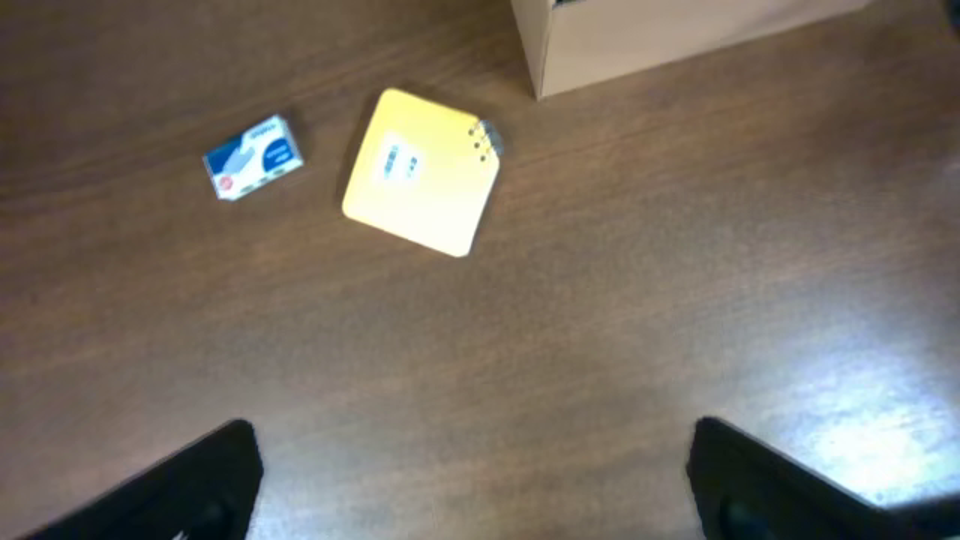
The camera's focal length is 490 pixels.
In the wrist camera, up or down from the end effector centerline, how far is the yellow spiral notebook?
up 7 millimeters
remaining TCP advance to the yellow spiral notebook?
211 millimeters
